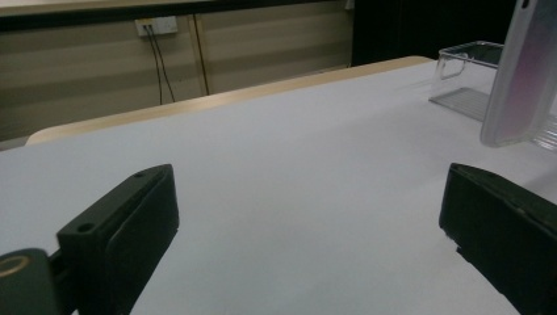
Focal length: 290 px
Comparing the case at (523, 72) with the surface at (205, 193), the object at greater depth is the surface at (205, 193).
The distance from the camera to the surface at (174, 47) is 1.37 metres.
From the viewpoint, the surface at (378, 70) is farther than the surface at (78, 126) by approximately 0.17 metres.
